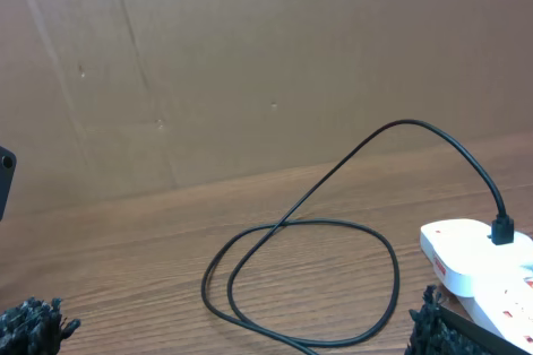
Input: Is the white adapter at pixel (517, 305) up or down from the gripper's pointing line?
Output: down
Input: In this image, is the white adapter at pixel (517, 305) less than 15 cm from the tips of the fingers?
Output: no
